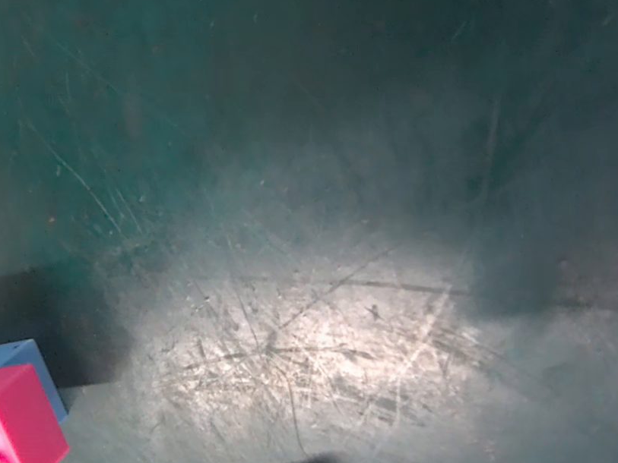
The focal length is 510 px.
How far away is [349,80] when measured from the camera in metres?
0.130

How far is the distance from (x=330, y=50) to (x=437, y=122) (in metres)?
0.030

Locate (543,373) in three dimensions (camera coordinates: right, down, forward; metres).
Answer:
(0.059, 0.035, 0.142)

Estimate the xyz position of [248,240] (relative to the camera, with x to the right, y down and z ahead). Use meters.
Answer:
(-0.018, 0.003, 0.145)

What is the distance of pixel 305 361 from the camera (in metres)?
0.153

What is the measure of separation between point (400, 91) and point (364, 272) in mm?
43

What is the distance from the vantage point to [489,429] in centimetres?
14.9

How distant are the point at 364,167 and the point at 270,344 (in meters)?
0.056

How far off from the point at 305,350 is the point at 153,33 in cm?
9.2

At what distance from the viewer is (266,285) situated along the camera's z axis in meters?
0.148

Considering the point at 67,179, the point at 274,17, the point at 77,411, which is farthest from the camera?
the point at 77,411

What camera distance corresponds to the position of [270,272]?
0.481ft

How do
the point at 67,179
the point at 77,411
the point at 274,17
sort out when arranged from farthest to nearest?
the point at 77,411 > the point at 67,179 > the point at 274,17

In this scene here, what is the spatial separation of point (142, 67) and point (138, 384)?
96mm

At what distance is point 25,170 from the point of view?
0.494ft

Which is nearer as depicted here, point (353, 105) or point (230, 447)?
point (353, 105)

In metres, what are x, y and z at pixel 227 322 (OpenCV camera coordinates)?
(-0.025, 0.026, 0.154)

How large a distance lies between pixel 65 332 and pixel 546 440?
0.151 m

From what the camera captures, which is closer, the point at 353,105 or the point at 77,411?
the point at 353,105

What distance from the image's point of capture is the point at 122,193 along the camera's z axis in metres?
0.148

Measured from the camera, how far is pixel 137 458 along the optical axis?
6.93 inches

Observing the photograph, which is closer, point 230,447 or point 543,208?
point 543,208

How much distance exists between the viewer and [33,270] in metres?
0.161
